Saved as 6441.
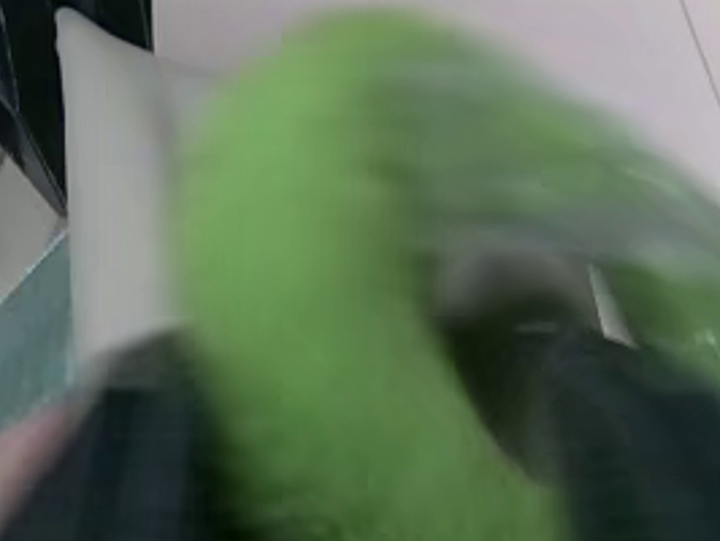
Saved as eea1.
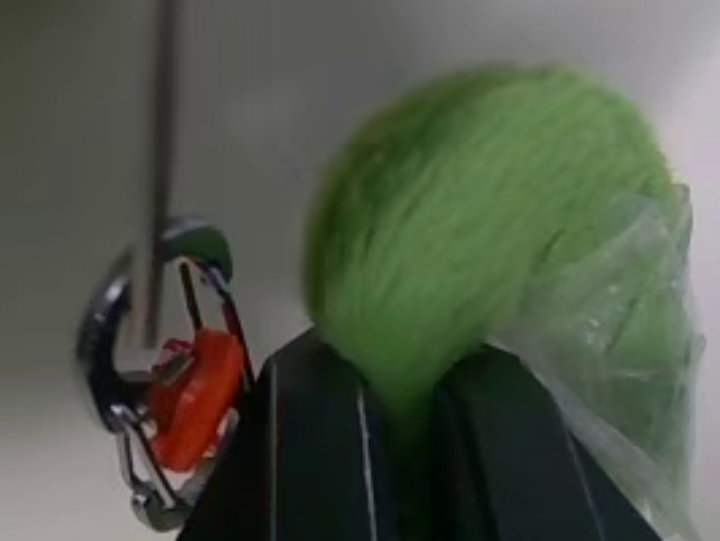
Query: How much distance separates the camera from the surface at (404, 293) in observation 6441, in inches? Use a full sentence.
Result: The z-distance from the camera to the surface at (404, 293) in observation 6441 is 3.6 in.
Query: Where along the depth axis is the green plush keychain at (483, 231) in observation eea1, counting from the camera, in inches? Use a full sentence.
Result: The depth of the green plush keychain at (483, 231) in observation eea1 is 3.4 in.
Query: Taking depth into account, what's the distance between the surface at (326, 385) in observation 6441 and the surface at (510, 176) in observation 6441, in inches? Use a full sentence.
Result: Measured point to point, the surface at (326, 385) in observation 6441 and the surface at (510, 176) in observation 6441 are 1.5 in apart.
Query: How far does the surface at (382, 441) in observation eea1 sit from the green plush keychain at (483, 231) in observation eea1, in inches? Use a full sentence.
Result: In the real scene, the green plush keychain at (483, 231) in observation eea1 and the surface at (382, 441) in observation eea1 are separated by 0.8 in, point to point.
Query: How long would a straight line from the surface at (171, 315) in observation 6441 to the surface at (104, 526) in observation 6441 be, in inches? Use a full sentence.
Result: The surface at (171, 315) in observation 6441 and the surface at (104, 526) in observation 6441 sit about 1.1 in from each other.
